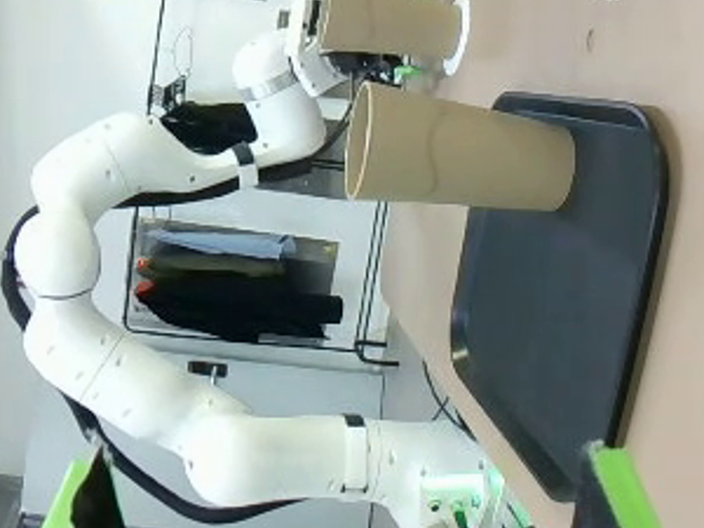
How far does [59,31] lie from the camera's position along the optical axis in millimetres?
4110

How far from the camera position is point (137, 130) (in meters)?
1.114

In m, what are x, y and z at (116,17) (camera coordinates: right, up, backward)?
(-1.211, 1.261, -4.129)

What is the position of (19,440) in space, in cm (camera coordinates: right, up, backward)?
(-185.6, -99.8, -446.3)

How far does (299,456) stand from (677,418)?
65.3cm

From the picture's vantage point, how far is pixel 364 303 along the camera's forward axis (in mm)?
4544

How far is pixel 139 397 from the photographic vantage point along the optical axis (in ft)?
3.386

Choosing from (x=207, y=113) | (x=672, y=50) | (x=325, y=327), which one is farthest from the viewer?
(x=325, y=327)

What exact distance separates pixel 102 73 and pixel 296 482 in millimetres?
3592

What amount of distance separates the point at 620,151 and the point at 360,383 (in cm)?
411.0

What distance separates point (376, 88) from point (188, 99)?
12.001 ft

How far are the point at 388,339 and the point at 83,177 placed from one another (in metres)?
3.610

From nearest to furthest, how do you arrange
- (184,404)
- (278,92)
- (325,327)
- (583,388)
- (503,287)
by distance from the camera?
(583,388), (503,287), (184,404), (278,92), (325,327)

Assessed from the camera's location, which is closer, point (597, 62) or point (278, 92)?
point (597, 62)

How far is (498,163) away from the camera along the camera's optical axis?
587 mm

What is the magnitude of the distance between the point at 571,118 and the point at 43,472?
14.752 ft

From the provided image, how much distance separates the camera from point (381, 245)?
451.1 centimetres

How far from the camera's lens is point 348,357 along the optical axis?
4.541m

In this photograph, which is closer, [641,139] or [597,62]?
[641,139]

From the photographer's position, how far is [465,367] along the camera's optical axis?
77.7 cm

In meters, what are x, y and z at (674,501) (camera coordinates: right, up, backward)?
(0.174, -0.129, -0.426)

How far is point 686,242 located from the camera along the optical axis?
1.479 feet
